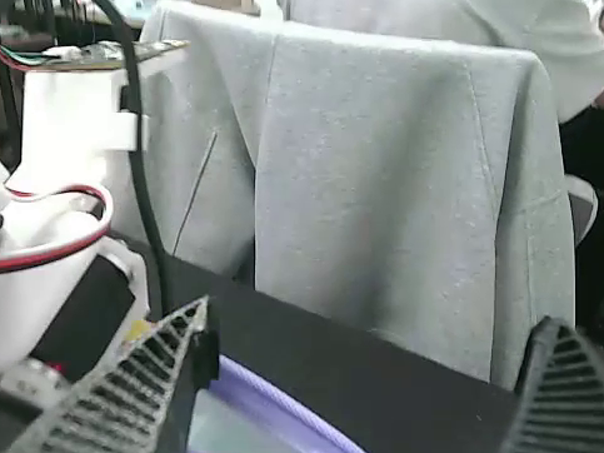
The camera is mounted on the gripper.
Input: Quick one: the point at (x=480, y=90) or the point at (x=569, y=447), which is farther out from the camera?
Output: Depth comparison of the point at (x=569, y=447) and the point at (x=480, y=90): the farther is the point at (x=480, y=90).
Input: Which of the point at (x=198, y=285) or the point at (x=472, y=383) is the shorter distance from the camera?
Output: Between the point at (x=472, y=383) and the point at (x=198, y=285), the nearer to the camera turns out to be the point at (x=472, y=383).
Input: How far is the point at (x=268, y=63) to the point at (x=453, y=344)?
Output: The distance from the point at (x=268, y=63) to the point at (x=453, y=344) is 339 millimeters.
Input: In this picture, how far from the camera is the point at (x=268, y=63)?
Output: The point at (x=268, y=63) is at a depth of 583 millimeters.
